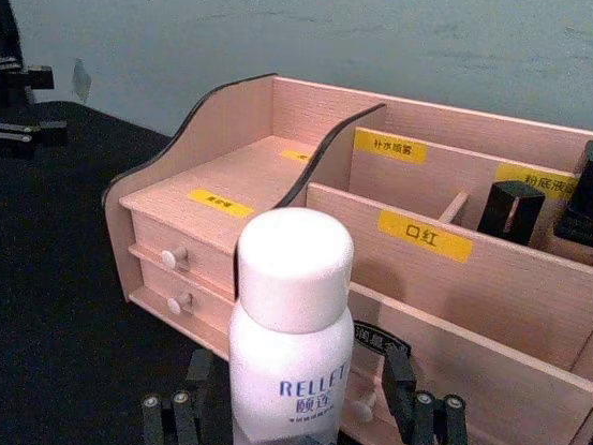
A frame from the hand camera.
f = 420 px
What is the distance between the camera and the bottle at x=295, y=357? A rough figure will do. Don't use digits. one hundred twenty-nine millimetres
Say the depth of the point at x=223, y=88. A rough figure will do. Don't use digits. three hundred twenty-seven millimetres
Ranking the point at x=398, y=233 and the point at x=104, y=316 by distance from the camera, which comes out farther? the point at x=104, y=316
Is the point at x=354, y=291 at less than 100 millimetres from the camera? no
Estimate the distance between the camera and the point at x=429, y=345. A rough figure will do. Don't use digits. one hundred eighty-two millimetres
